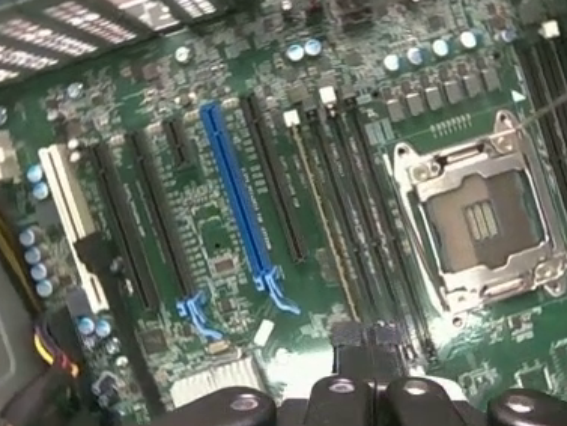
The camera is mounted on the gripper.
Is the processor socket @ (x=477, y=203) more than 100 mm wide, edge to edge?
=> no
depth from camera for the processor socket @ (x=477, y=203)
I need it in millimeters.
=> Roughly 311 mm.
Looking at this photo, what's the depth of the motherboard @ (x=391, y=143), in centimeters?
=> Estimated at 31.1 cm.
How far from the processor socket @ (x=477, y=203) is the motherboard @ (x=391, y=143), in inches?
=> Estimated: 2.2 in.
